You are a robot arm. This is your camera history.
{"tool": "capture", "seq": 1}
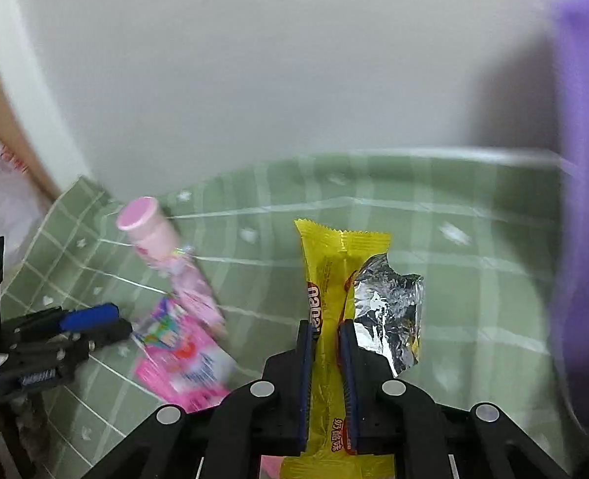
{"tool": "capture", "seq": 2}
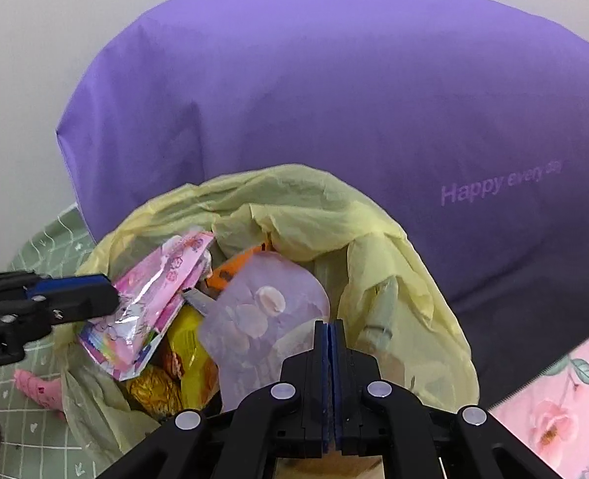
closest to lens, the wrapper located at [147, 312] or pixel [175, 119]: the wrapper located at [147, 312]
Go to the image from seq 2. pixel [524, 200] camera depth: 14.0 inches
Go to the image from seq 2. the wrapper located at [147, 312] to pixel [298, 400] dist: 5.1 inches
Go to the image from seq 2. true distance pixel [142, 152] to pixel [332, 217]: 9.1 inches
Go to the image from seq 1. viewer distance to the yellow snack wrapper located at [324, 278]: 4.7 inches
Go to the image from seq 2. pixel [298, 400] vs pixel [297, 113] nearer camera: pixel [298, 400]
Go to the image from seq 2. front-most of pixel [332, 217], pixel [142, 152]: pixel [332, 217]
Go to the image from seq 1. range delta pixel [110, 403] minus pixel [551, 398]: 3.2 inches
